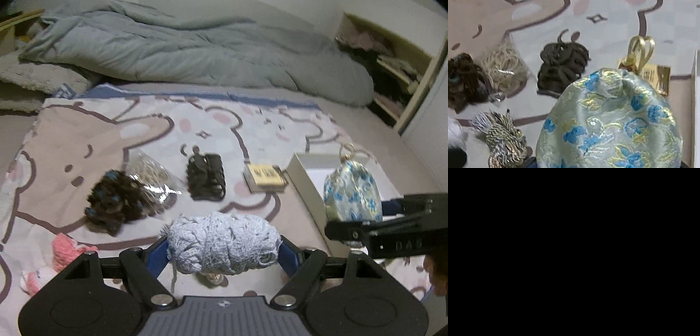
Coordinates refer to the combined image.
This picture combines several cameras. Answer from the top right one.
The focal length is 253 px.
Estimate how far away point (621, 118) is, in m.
0.122
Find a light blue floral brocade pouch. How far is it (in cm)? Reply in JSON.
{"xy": [611, 134], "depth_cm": 12.0}
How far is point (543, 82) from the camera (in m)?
0.351
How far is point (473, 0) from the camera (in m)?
0.512
